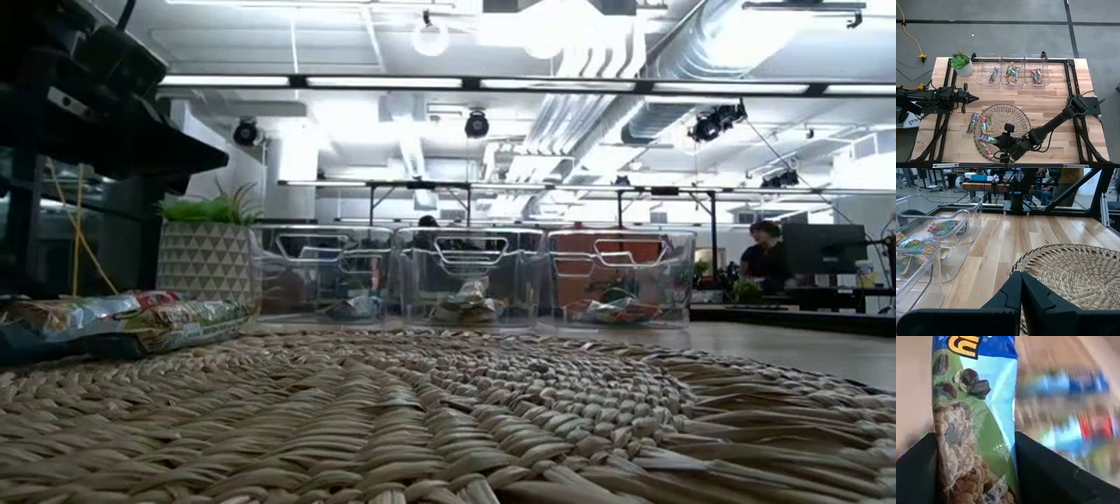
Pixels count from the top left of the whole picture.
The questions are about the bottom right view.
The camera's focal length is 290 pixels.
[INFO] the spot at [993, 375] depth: 93 mm
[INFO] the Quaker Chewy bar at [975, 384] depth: 92 mm
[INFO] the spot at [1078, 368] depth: 384 mm
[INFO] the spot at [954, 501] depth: 83 mm
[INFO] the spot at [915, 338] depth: 394 mm
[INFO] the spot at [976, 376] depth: 93 mm
